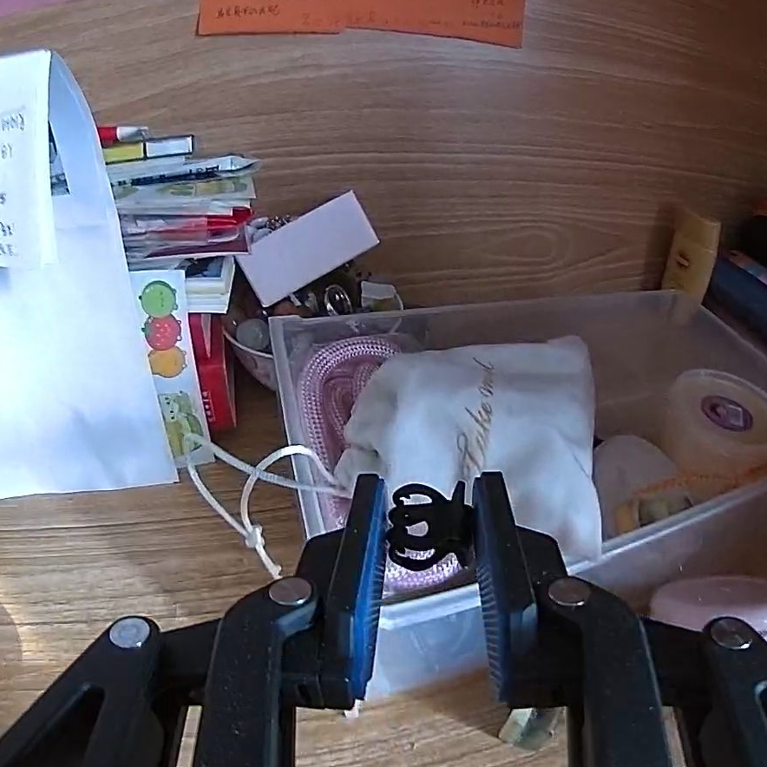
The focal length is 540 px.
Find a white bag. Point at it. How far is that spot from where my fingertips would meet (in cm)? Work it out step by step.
Where the fingertips would meet: at (433, 495), depth ≈ 13.1 cm
White bag: at (435, 418), depth ≈ 17.4 cm
Ahead = object depth - fingertip depth = 17.4 - 13.1 = 4.3 cm
Right of the fingertips ≈ 0.1 cm
Down from the fingertips ≈ -1.4 cm
Total distance = √(ahead² + right² + down²) = √(4.3² + 0.1² + (-1.4)²) = 4.5 cm
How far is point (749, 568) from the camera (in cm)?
22.9
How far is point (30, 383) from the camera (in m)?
0.198
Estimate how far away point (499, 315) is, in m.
0.287
